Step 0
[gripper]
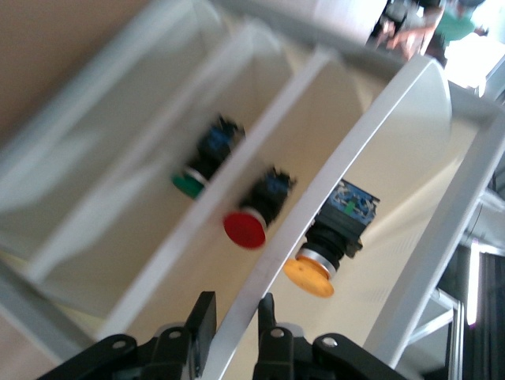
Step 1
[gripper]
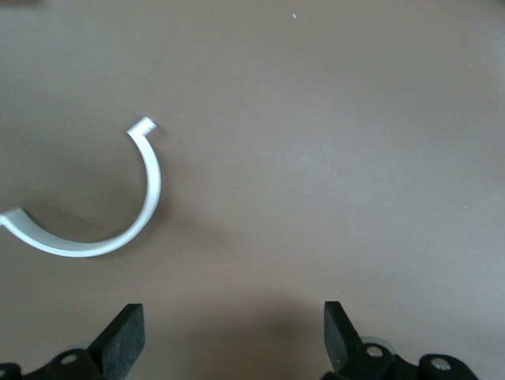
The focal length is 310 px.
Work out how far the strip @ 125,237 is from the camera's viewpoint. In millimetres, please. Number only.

326

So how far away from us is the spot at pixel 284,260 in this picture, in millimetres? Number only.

375

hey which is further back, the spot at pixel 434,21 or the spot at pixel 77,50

spot at pixel 434,21

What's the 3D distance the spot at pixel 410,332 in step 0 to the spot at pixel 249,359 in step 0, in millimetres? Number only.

122

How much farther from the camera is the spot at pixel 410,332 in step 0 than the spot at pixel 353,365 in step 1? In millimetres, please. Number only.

66

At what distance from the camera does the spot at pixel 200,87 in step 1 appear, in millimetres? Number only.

330

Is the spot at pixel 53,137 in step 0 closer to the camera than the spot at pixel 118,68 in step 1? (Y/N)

Y

